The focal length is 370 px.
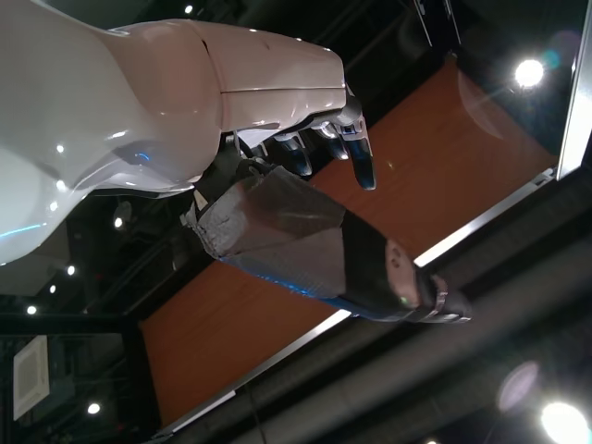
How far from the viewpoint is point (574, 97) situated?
0.34 meters

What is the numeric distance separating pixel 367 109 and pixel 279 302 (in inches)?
16.16

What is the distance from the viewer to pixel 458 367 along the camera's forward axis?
2.56 meters

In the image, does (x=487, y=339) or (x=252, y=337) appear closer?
(x=252, y=337)

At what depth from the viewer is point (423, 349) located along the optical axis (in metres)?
2.71

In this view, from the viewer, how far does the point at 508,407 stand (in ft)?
7.71

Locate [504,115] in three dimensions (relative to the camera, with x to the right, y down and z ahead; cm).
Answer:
(31.7, -16.9, 57.5)

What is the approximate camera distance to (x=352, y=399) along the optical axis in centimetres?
289.7

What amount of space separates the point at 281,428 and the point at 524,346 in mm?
2055

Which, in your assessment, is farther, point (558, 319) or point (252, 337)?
point (558, 319)

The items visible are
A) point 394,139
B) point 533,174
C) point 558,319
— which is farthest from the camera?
point 558,319

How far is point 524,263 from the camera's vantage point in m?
2.51

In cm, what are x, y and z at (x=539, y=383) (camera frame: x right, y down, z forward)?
(148.8, 101.5, 229.4)

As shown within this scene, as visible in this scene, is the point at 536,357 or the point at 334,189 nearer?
the point at 334,189

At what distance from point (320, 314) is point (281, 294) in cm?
9.9

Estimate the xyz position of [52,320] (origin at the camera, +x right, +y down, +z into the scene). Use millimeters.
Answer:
(-523, 204, 757)

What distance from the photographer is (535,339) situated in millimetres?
2357

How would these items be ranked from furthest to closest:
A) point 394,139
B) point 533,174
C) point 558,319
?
point 558,319 → point 394,139 → point 533,174

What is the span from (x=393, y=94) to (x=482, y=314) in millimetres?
2329

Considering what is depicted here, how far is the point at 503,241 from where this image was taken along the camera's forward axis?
2630 mm

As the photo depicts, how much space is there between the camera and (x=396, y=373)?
2.76 metres

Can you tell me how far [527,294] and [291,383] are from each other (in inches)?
79.37

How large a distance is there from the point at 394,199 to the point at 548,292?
91.31 inches
